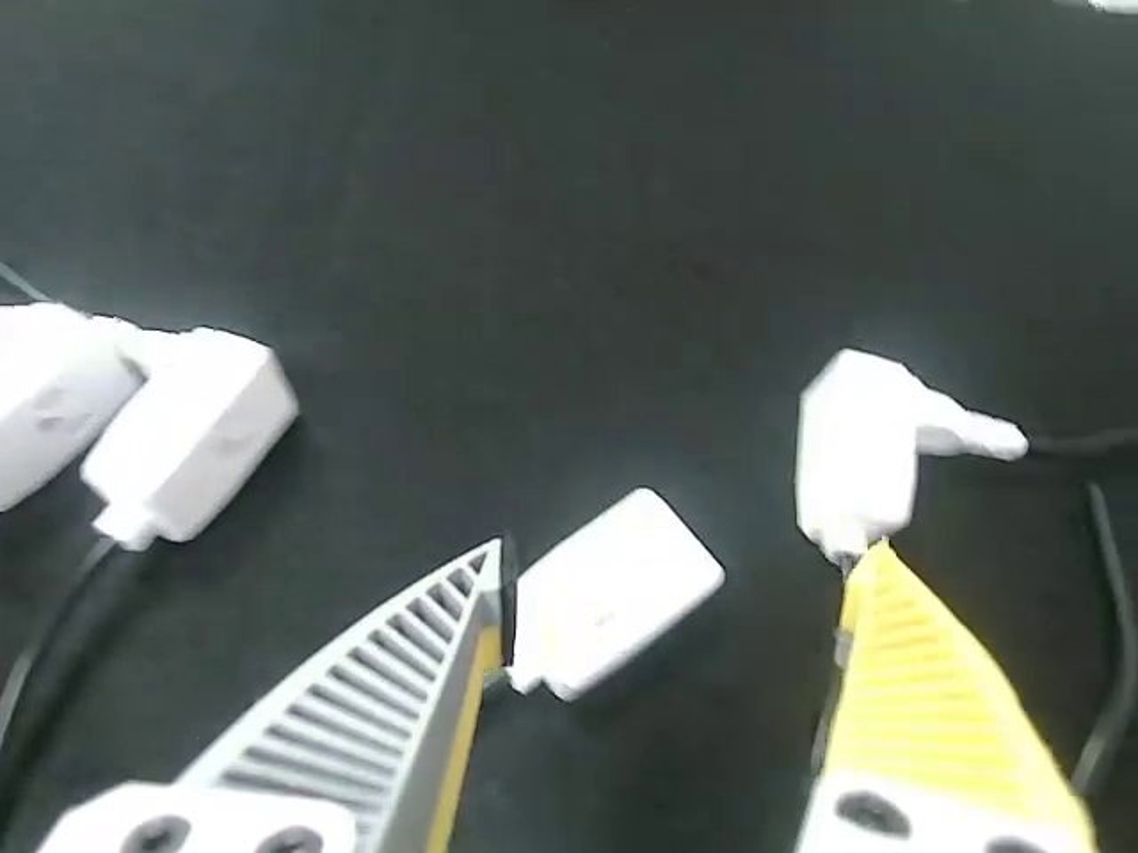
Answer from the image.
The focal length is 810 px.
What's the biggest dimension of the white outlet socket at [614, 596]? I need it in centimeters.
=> 5.7 centimeters
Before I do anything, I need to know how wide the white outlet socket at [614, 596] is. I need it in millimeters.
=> 32 millimeters
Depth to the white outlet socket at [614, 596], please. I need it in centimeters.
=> 19.6 centimeters
